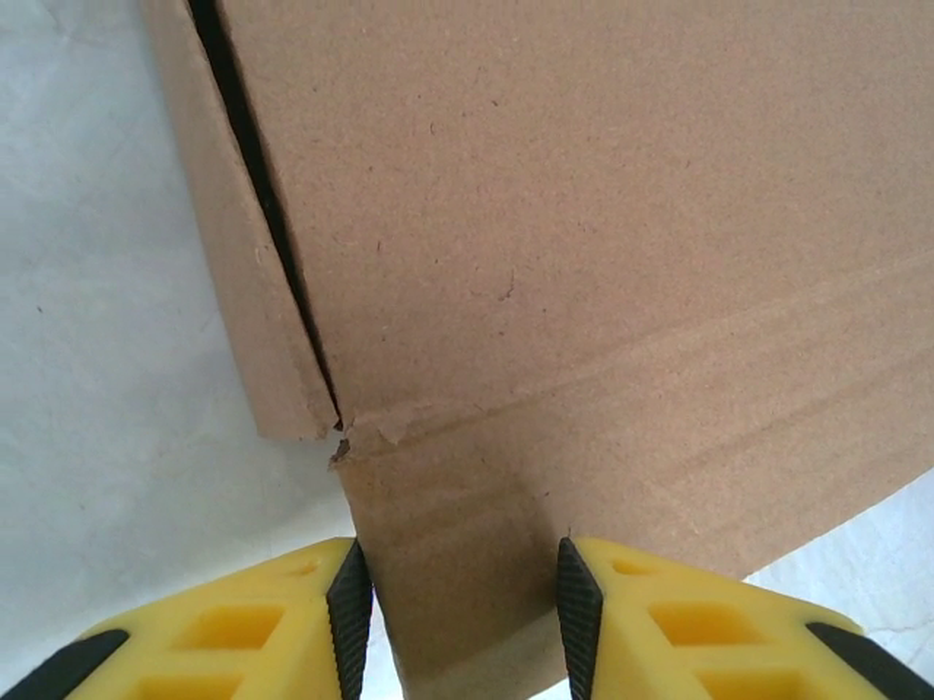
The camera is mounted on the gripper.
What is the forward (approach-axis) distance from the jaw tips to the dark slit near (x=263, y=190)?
roughly 1.2 centimeters
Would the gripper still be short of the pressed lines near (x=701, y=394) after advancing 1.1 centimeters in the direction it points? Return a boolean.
true
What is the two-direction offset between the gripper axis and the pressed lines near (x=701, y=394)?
right: 4.5 centimeters, then up: 1.8 centimeters
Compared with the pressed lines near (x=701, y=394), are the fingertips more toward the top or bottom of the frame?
bottom
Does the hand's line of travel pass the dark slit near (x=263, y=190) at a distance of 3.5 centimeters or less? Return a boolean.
false
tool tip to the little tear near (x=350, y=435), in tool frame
left: 1.5 centimeters, then up: 2.8 centimeters, then back: 0.3 centimeters
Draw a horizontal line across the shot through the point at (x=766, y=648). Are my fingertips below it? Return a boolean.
false
